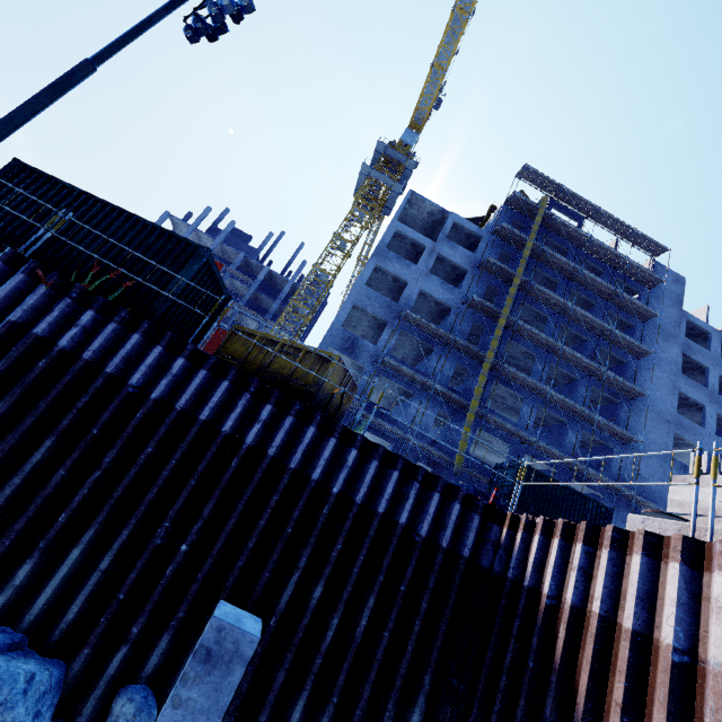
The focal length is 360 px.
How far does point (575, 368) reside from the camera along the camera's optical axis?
29406 millimetres

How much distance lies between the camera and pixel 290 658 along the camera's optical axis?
621cm

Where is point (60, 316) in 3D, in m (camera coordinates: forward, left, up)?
(7.11, 5.92, 0.88)

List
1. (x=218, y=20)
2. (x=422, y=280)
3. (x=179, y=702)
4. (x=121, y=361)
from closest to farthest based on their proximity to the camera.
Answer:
(x=179, y=702), (x=121, y=361), (x=218, y=20), (x=422, y=280)

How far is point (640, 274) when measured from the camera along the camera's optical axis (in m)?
33.2

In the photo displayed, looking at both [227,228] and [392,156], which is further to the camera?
[227,228]

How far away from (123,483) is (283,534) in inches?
118

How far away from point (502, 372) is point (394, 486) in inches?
862

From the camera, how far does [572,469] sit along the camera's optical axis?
2620 cm

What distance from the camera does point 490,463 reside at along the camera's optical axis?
33.1 metres

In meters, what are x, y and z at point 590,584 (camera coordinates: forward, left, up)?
(5.44, -3.46, -3.37)

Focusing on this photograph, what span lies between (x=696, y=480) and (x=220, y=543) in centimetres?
746

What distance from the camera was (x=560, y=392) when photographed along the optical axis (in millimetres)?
31578

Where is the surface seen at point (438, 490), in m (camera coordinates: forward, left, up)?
(7.70, -1.65, -2.75)

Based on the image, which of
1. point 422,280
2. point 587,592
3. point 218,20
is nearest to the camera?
point 587,592

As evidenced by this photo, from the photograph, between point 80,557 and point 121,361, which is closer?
point 80,557

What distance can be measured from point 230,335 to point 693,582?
10.4 metres

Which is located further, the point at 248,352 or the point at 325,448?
the point at 248,352

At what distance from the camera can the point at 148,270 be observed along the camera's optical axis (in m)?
8.89

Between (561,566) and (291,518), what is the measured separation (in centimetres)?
476

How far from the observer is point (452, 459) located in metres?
22.8

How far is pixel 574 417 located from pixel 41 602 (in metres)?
30.6

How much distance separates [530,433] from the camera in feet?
87.3
